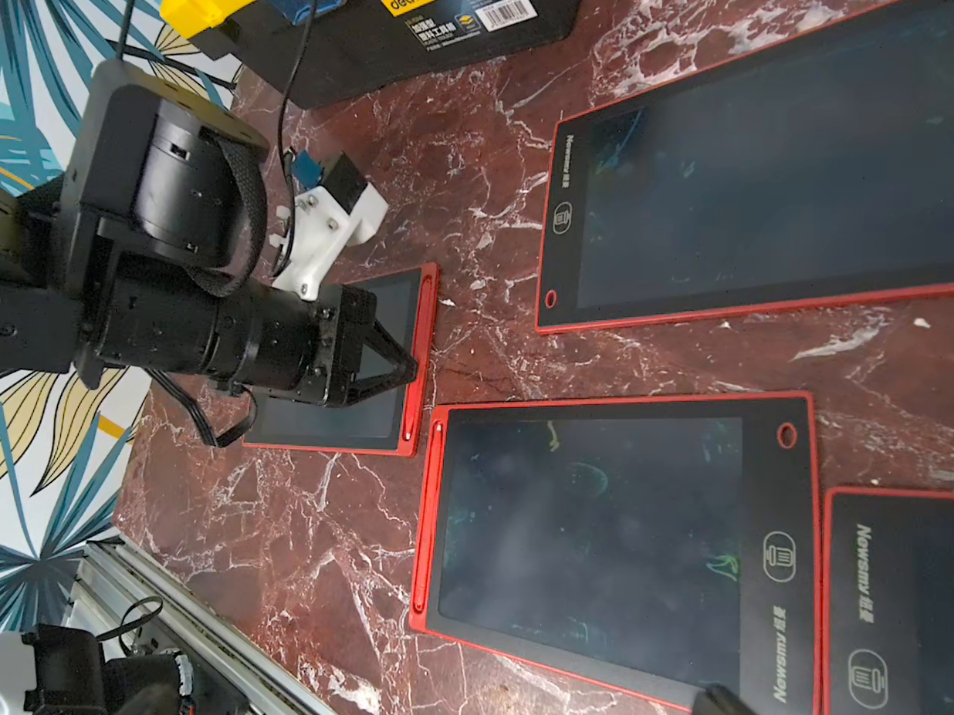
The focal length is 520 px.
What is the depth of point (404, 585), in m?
0.366
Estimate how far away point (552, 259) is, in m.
0.342
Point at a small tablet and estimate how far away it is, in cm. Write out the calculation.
Pixel: (620, 527)
Endpoints: (416, 558), (816, 568)
Size in the image = √((816 − 416)² + (568 − 558)²) = 400 px
True size ≈ 22.2 cm
Distance = focal length × true size ÷ size in the image = 520 × 22.2 ÷ 400 = 28.9 cm
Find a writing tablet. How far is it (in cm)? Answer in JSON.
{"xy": [840, 167], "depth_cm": 25.3}
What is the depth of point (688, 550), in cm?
25.9
